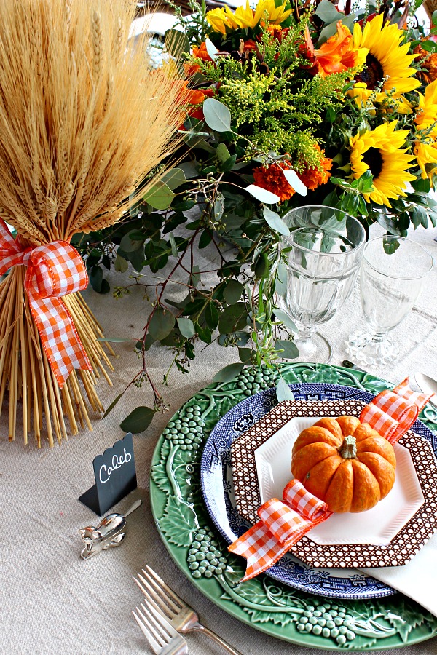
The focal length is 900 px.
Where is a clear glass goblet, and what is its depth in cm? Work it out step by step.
Position in the image: (320, 272)
Endpoints: (308, 361), (327, 207)
Apparent size = sqrt((327 - 308)**2 + (361 - 207)**2) = 155 px
True size ~ 16.7 cm
Depth = focal length * true size / apparent size = 900 * 16.7 / 155 = 97.0 cm
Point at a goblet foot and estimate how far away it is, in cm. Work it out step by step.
Position in the image: (371, 348)
Endpoints: (345, 343), (398, 353)
Apparent size = sqrt((398 - 345)**2 + (353 - 343)**2) = 54 px
True size ~ 6.4 cm
Depth = focal length * true size / apparent size = 900 * 6.4 / 54 = 106.7 cm
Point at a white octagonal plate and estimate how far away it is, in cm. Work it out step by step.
Position in the image: (342, 523)
Endpoints: (255, 455), (409, 519)
Apparent size = sqrt((409 - 255)**2 + (519 - 455)**2) = 167 px
True size ~ 15.7 cm
Depth = focal length * true size / apparent size = 900 * 15.7 / 167 = 84.6 cm
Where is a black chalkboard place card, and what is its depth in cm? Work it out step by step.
Position in the image: (111, 477)
Endpoints: (95, 511), (131, 433)
Apparent size = sqrt((131 - 95)**2 + (511 - 433)**2) = 86 px
True size ~ 8.1 cm
Depth = focal length * true size / apparent size = 900 * 8.1 / 86 = 84.8 cm
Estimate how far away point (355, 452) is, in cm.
82.8
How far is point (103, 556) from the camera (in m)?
0.82
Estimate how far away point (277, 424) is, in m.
0.91
